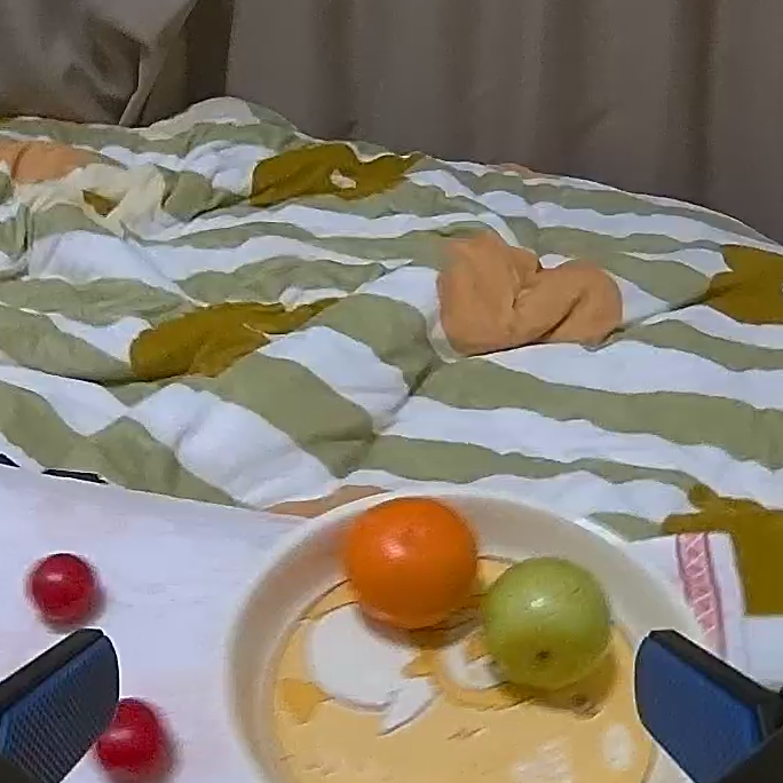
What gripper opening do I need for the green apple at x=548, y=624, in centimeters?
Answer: approximately 5.3 centimeters
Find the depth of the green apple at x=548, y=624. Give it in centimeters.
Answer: approximately 32.2 centimeters
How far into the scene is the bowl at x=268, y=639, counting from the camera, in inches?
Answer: approximately 13.8 inches
